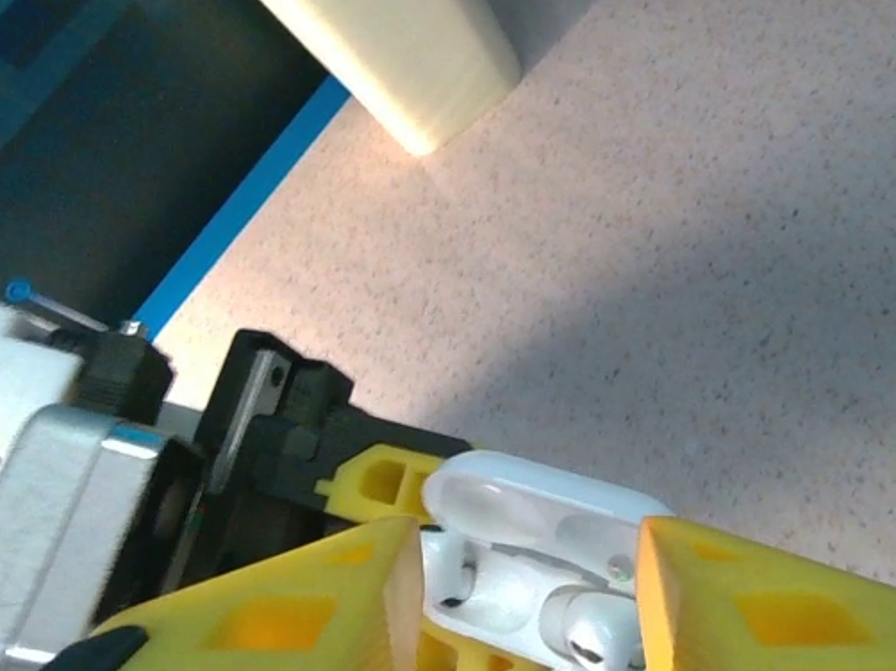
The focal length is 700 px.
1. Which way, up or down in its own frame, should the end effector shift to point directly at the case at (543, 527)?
down
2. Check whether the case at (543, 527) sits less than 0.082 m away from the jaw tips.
yes
